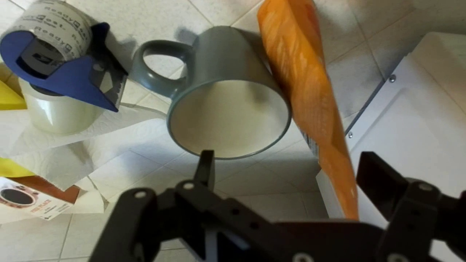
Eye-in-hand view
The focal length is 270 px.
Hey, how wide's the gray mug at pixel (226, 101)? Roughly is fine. 0.09 metres
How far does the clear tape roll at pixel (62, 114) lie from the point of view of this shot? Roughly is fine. 0.25 metres
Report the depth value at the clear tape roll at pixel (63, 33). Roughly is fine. 0.20 metres
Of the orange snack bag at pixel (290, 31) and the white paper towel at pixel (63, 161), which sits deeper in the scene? the white paper towel
